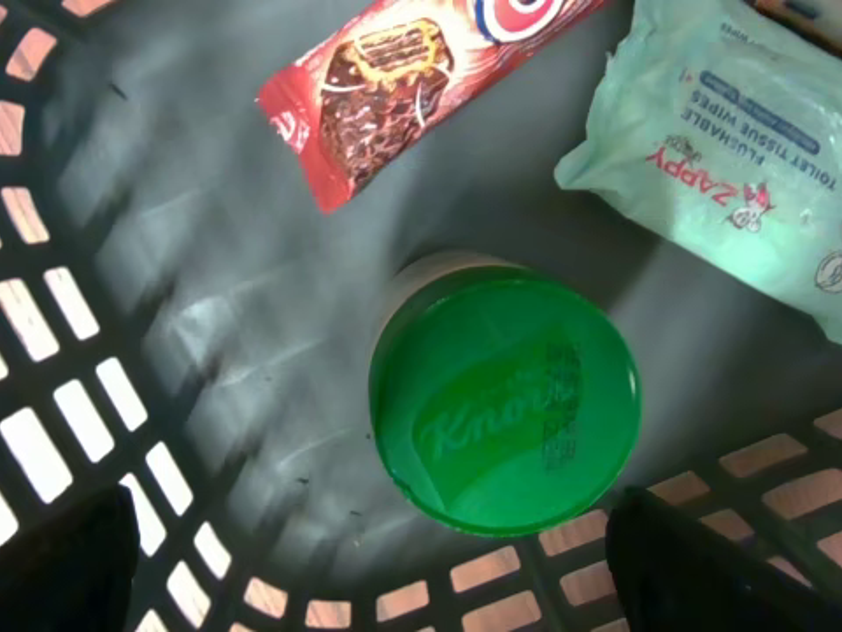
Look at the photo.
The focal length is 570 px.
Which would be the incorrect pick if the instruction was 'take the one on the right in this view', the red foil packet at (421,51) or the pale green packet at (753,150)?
the red foil packet
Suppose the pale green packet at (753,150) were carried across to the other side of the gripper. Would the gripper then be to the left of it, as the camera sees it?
no
